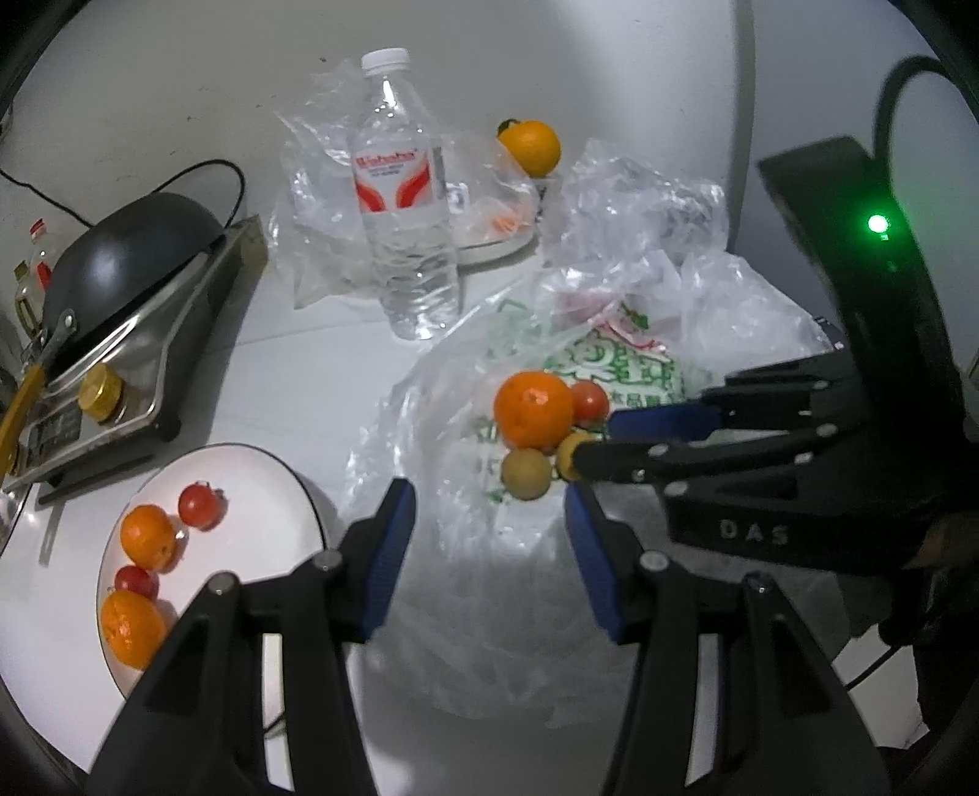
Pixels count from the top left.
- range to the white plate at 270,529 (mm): 172
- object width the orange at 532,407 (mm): 42
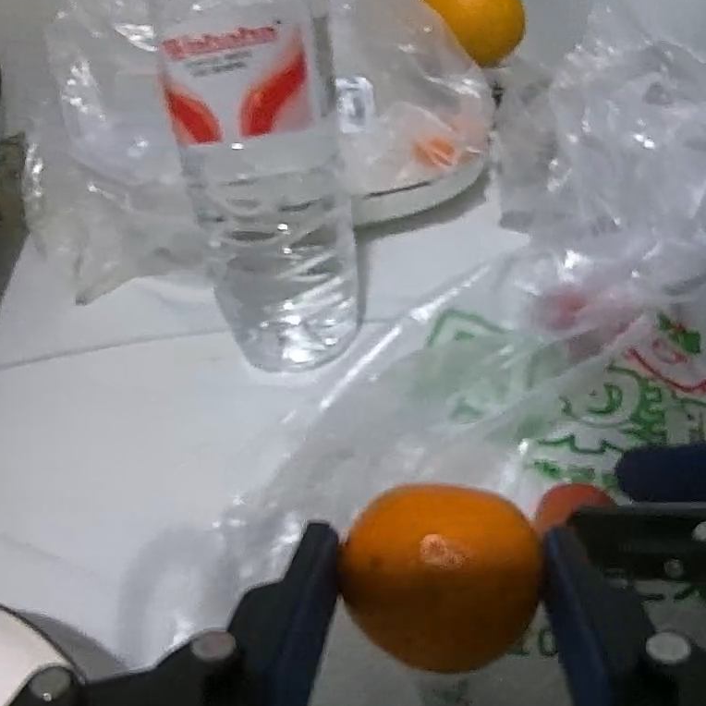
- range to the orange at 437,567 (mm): 102
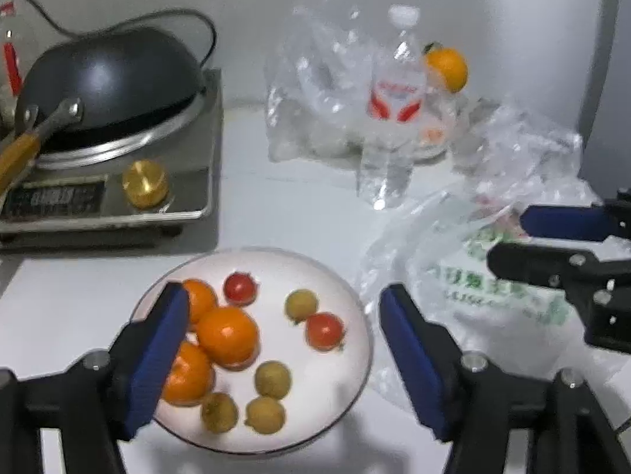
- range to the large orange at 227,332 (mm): 218
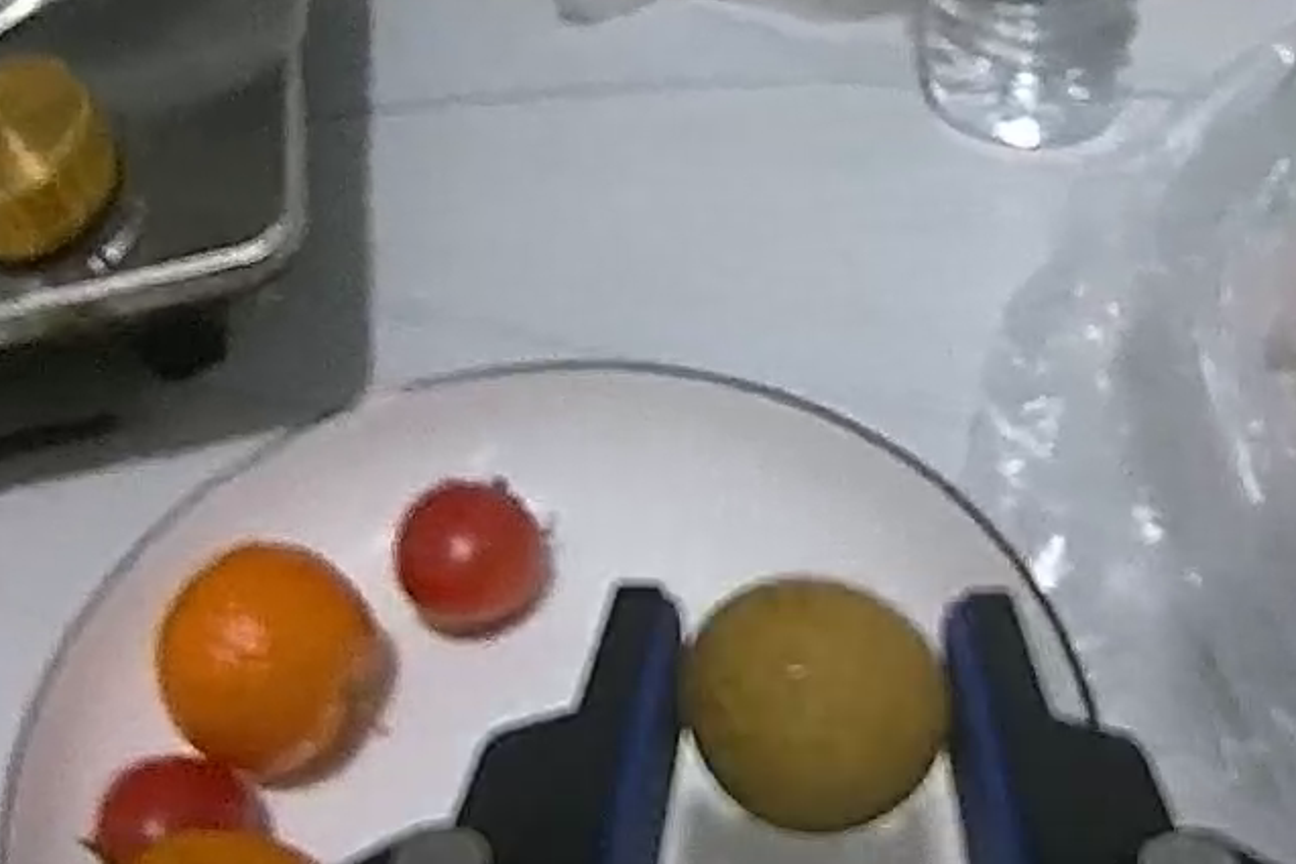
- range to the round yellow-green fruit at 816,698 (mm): 107
